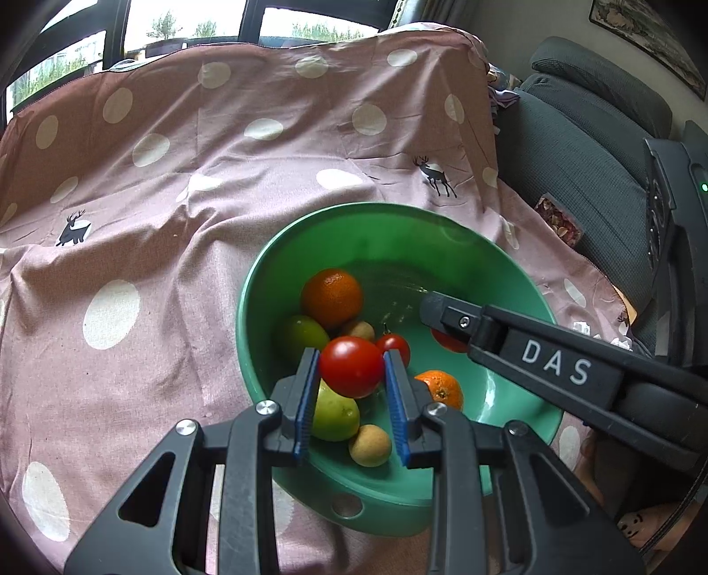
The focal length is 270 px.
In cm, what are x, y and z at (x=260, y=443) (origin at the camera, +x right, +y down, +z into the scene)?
(-2.7, 4.3, 6.4)

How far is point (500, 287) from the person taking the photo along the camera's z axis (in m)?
0.207

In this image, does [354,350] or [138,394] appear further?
[138,394]

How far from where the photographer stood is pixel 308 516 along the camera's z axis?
9.7 cm

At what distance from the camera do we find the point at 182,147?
322mm

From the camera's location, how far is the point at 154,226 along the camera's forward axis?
0.200 metres

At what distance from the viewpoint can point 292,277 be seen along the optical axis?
0.593ft

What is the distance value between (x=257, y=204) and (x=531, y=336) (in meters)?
0.304

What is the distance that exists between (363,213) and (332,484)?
0.182 m

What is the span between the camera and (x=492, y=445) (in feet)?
0.212

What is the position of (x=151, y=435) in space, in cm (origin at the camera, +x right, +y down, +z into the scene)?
(-13.4, 9.6, 12.2)

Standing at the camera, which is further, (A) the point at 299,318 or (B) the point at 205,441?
(A) the point at 299,318

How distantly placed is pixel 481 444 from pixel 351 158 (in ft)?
1.517

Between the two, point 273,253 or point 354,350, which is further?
point 273,253

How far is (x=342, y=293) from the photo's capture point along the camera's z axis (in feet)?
0.619

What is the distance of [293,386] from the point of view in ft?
0.298

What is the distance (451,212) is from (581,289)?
33.3cm

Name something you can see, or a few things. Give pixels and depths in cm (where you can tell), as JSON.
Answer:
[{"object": "pink cloth", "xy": [177, 186], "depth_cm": 29.2}, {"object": "red tomato", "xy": [352, 366], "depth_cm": 10.9}, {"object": "green bowl", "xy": [283, 283], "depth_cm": 17.2}, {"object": "smaller tomato", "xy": [393, 343]}]
